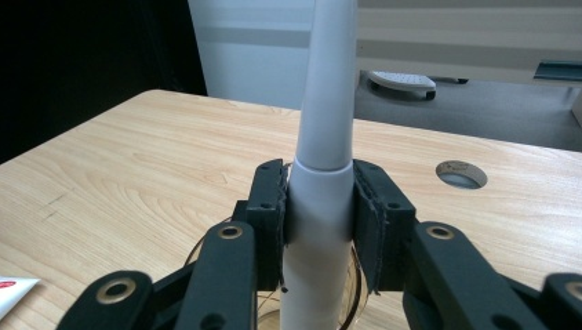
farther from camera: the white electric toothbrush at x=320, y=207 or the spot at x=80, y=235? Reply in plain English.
Of the white electric toothbrush at x=320, y=207 and the spot at x=80, y=235, the one with the larger depth is the spot at x=80, y=235.
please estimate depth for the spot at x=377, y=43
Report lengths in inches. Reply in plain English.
The range from the camera to the spot at x=377, y=43 is 49 inches.
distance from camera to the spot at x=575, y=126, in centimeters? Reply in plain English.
The distance between the lens and the spot at x=575, y=126 is 138 centimeters.
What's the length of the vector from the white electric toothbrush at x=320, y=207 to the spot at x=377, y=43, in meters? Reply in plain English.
The real-world distance between the white electric toothbrush at x=320, y=207 and the spot at x=377, y=43 is approximately 1.32 meters.
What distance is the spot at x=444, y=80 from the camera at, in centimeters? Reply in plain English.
Relative to the camera, the spot at x=444, y=80 sits at a depth of 188 centimeters.
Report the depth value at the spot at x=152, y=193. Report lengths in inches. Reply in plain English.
Along the camera's viewing axis, the spot at x=152, y=193 is 13 inches out.
